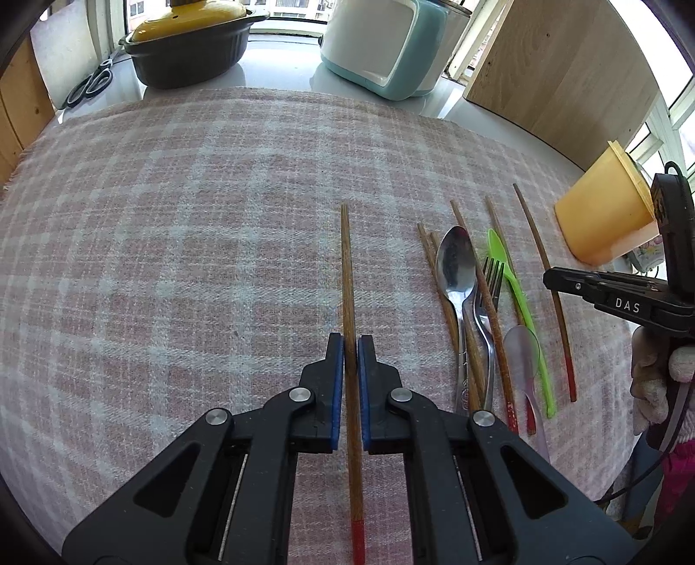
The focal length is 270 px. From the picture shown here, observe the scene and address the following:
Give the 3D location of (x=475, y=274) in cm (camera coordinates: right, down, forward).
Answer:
(8.9, 0.0, 17.3)

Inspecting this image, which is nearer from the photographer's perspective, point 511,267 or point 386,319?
point 386,319

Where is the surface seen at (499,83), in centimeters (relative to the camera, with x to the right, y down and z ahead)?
(25.7, -32.6, 31.4)

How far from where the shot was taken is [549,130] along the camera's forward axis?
0.380 metres

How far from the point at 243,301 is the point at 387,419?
103 mm

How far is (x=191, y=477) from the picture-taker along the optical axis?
4.1 cm

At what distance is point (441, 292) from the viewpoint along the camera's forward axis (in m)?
0.172

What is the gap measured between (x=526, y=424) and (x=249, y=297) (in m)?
0.224

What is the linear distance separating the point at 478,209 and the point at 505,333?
0.379ft

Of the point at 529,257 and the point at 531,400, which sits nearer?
the point at 531,400

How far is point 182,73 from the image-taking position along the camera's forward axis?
0.188 metres

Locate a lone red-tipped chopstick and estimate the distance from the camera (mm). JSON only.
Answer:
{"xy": [346, 265], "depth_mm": 164}

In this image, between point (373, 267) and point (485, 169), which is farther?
point (485, 169)

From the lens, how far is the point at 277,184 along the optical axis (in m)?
0.178

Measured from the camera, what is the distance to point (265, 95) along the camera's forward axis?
22.0 centimetres

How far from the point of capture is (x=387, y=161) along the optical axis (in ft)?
0.711

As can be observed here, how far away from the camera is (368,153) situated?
0.215 meters

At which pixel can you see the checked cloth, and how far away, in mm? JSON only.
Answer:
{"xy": [174, 244], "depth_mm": 142}

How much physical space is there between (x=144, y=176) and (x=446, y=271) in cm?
23.6
